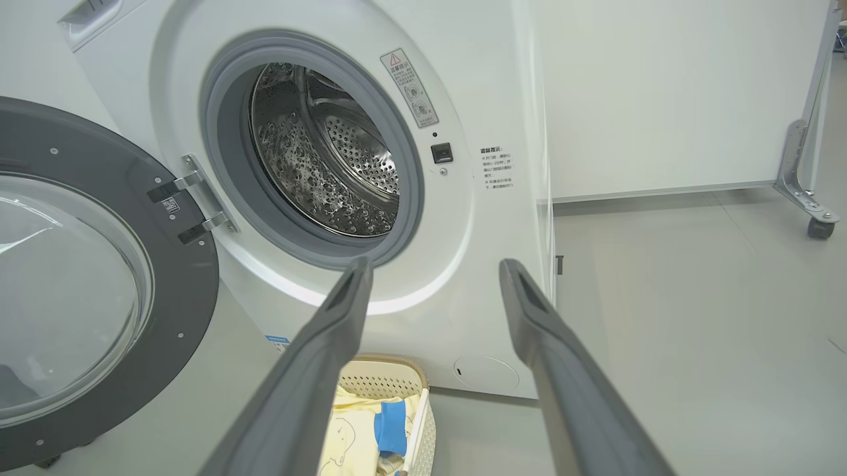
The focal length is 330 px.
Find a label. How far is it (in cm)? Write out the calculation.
Location: (408, 88)
Edges: (390, 52), (431, 124)
Apparent span = √((431 - 390)² + (124 - 52)²) = 83 px
Physical span ≈ 7.5 cm
Depth = focal length × physical span / apparent span = 330 × 7.5 / 83 = 29.8 cm
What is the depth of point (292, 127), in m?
0.68
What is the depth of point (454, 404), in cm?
56.5
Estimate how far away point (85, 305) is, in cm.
39.2
